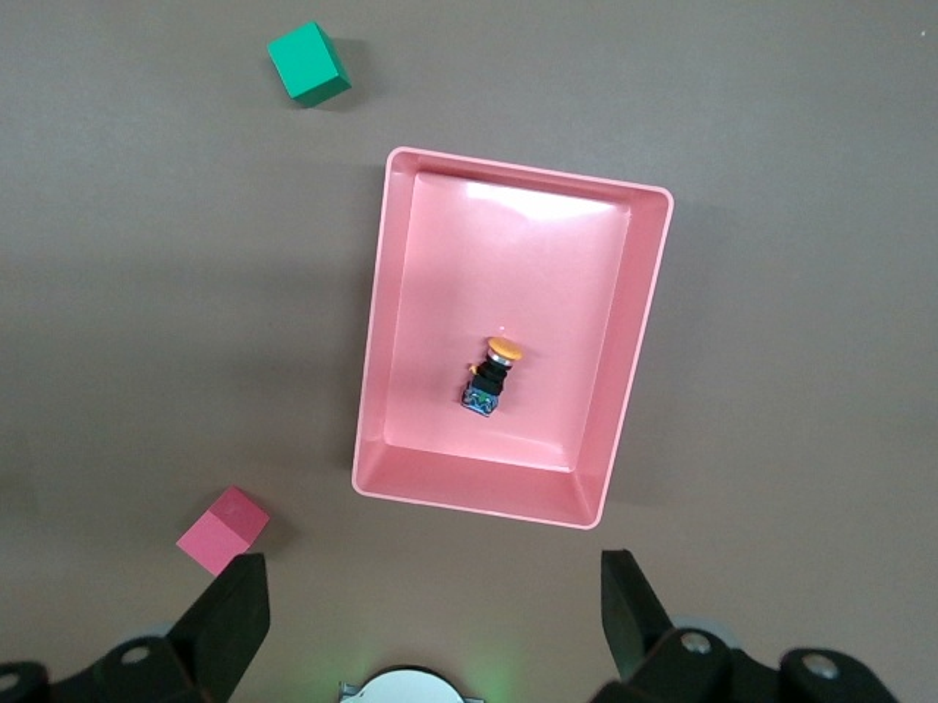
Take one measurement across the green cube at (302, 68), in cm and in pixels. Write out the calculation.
True size ~ 5.4 cm
Edge pixels: (281, 79), (335, 52)
Size in pixels = sqrt((335 - 281)**2 + (79 - 52)**2) = 60 px
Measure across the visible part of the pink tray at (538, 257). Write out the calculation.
True size ~ 24.2 cm
Edge pixels: (371, 319), (636, 361)
Size in pixels = sqrt((636 - 371)**2 + (361 - 319)**2) = 268 px
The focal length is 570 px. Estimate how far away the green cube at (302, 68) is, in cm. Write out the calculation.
Depth = focal length * true size / size in pixels = 570 * 5.4 / 60 = 51.3 cm
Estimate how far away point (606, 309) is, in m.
0.59
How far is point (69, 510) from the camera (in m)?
0.68
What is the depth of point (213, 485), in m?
0.66
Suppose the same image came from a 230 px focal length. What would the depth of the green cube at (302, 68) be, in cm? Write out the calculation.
Depth = focal length * true size / size in pixels = 230 * 5.4 / 60 = 20.7 cm
